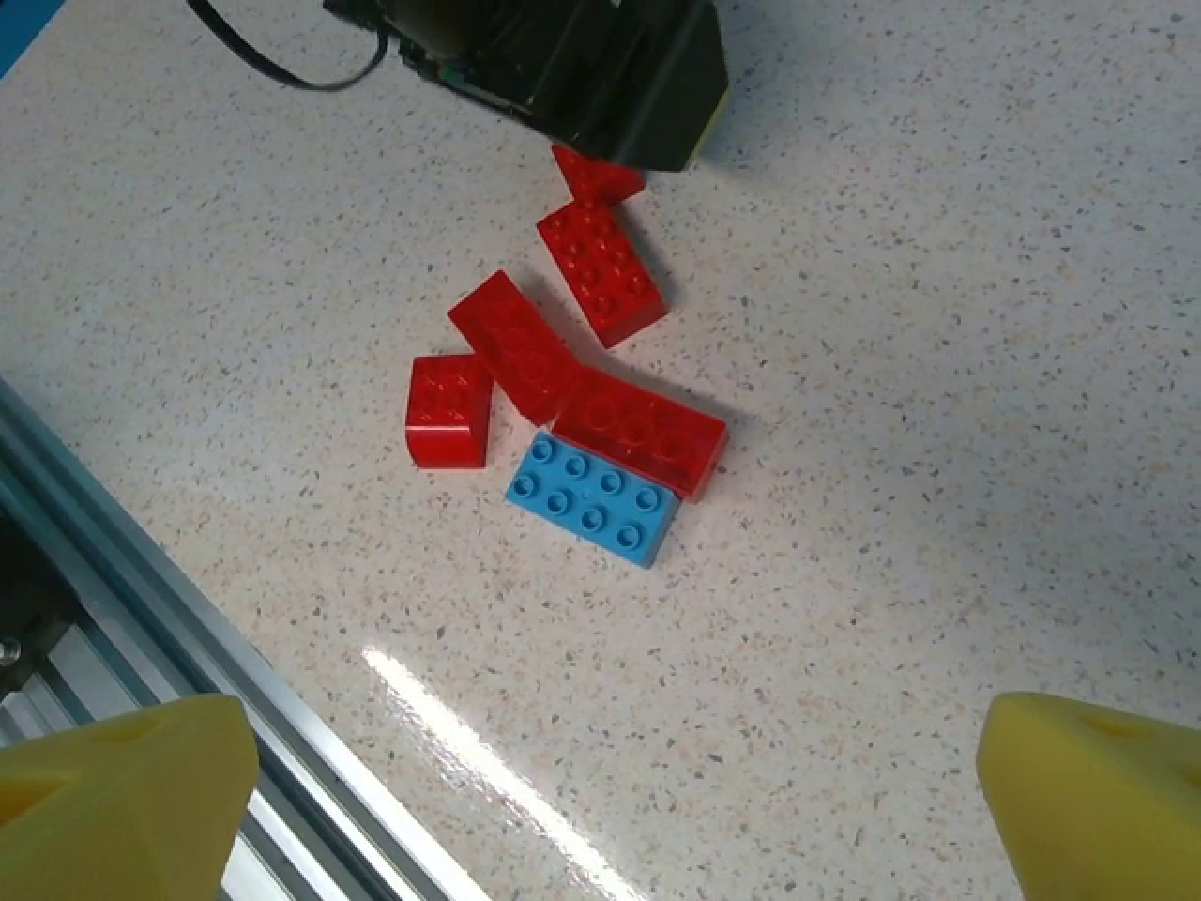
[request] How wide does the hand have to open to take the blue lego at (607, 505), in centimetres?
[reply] about 3.1 cm
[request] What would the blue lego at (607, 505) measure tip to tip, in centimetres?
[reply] about 6.6 cm
